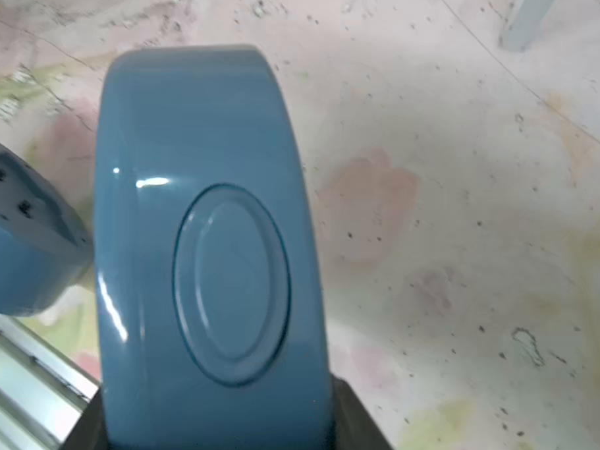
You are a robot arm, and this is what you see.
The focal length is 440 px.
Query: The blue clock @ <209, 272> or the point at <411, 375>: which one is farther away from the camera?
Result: Looks like the point at <411, 375>.
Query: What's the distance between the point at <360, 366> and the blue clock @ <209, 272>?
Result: Approximately 21.0 centimetres.
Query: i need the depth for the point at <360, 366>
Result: 27.0 centimetres or so.
